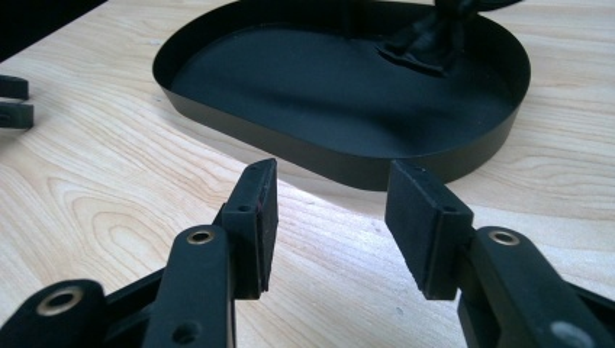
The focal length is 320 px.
depth margin the surface at <154, 121> over the surface at <366, 274> = 11.8 cm
depth margin the surface at <153, 212> over the surface at <325, 297> = 5.6 cm
the surface at <309, 187>/the surface at <251, 65> closer to camera = the surface at <309, 187>
the surface at <312, 283> distance to camera = 15.4 cm
real distance the surface at <153, 212> to the surface at <325, 297> = 12.7 cm
the surface at <309, 187> to the surface at <154, 121> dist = 16.3 cm
